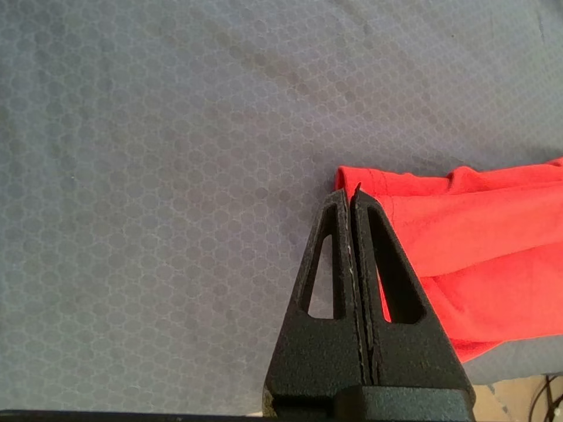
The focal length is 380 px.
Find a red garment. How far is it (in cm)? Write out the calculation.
Location: (547, 244)
Opposite edges: (512, 168), (526, 338)
Size in the image = √((526 − 512)² + (338 − 168)²) = 171 px
True size ≈ 12.1 cm
Distance = focal length × true size / size in the image = 380 × 12.1 / 171 = 26.9 cm
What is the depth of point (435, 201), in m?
0.202
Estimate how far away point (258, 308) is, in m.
0.203
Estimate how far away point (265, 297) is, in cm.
20.3
